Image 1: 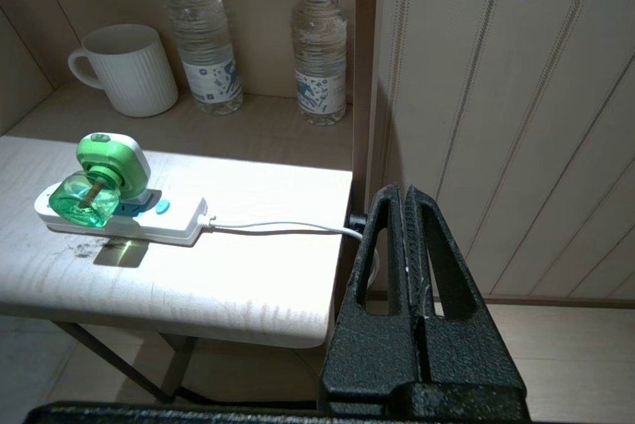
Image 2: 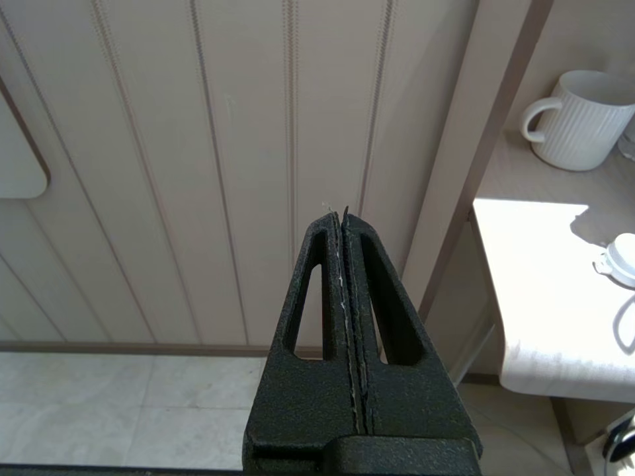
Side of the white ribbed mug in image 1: left.
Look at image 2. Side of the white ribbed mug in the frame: right.
